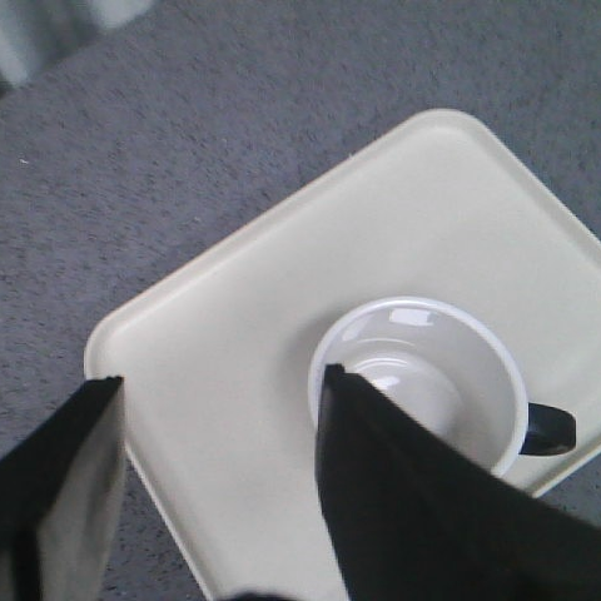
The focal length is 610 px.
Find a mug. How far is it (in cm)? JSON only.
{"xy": [423, 351], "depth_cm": 35.5}
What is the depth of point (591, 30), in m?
0.434
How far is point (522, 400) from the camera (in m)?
0.275
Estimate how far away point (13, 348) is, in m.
0.407
